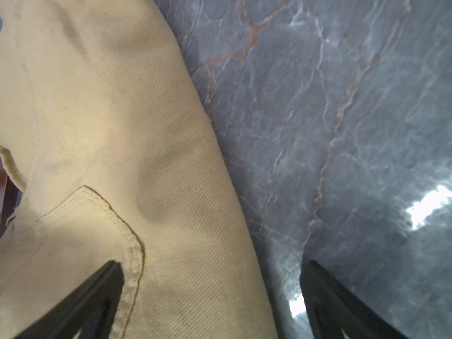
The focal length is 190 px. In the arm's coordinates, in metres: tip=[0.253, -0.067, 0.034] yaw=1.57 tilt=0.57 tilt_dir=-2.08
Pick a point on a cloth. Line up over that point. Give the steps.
Cloth: pixel (110, 153)
Where the gripper would land: (217, 277)
Gap right in the picture: about -0.074 m
Gap up in the picture: about 0.053 m
Picture right, in the arm's axes = (cos(yaw), sin(yaw)) = (cos(1.57), sin(1.57)) = (0.001, 1.000)
Picture up, in the arm's axes = (-sin(yaw), cos(yaw)) = (-1.000, 0.001)
Move = gap right * picture right + gap up * picture up = -0.074 * (0.001, 1.000) + 0.053 * (-1.000, 0.001) = (-0.053, -0.074) m
New position = tip + move = (0.253, -0.067) + (-0.053, -0.074) = (0.200, -0.141) m
Length of the move = sqrt((-0.053)^2 + (-0.074)^2) = 0.091 m
Lined up before the move (within 0.02 m)? 0.091 >= 0.02, so no
